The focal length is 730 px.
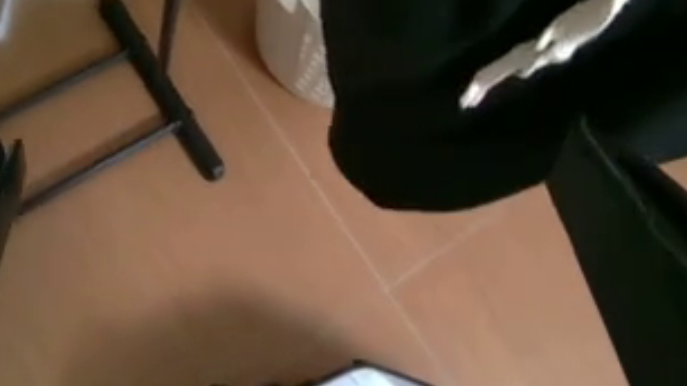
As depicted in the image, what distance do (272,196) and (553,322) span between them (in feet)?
1.809

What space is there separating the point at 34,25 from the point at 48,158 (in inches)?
10.16

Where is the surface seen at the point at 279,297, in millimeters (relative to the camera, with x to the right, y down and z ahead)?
(-111, 179, 1258)

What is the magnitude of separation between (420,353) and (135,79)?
701 mm

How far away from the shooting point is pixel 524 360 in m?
1.338

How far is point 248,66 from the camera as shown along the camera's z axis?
136.4 cm

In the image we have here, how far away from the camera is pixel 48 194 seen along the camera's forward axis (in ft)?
3.874

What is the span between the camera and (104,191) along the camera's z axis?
1228 mm

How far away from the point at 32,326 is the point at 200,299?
11.12 inches

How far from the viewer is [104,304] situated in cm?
117.9

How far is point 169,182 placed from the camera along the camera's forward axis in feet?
4.144

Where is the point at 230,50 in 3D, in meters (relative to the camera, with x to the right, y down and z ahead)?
(-0.214, -0.272, 1.364)

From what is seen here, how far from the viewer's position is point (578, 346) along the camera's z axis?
1371mm

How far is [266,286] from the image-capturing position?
1.257m

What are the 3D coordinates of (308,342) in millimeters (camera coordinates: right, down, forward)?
(-60, 253, 1248)

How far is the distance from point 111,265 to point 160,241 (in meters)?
0.094

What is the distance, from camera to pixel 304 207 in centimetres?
131.2

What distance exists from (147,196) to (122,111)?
6.38 inches
